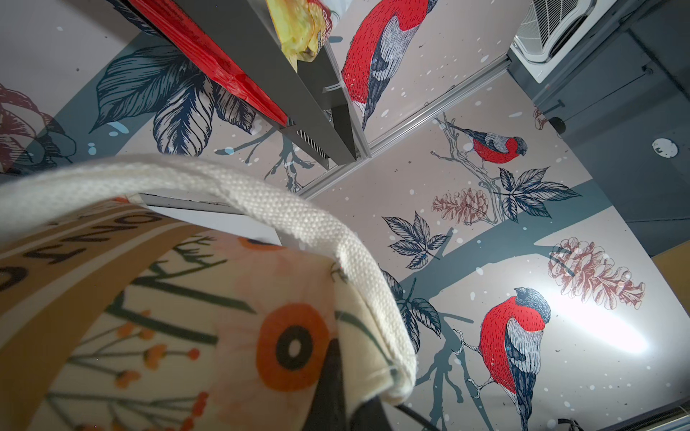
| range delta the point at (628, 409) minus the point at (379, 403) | 601mm. |
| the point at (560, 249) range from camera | 719mm. |
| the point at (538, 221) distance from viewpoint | 740mm. |
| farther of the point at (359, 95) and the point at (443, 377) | The point at (443, 377). |
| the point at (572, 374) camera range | 702mm. |
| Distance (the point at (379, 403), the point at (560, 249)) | 916mm. |
